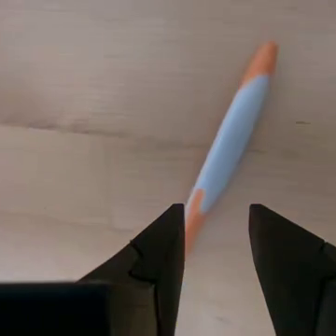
Compute the x-y correction (tool frame, no approach) needed to point the gripper at the blue-and-orange toothbrush at [231, 130].
Answer:
0.6 cm right and 2.5 cm up, roughly.
Would a 1 cm advance of the TCP along its approach vector fall short of the blue-and-orange toothbrush at [231, 130]? True or false?
Answer:
True.
